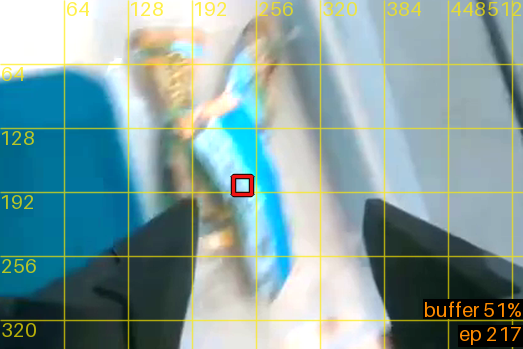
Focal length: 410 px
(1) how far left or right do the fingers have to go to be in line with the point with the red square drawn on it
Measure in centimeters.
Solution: Something like 1.0 centimetres left.
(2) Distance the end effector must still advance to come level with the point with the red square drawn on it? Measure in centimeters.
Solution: The point with the red square drawn on it: 10.6 centimetres.
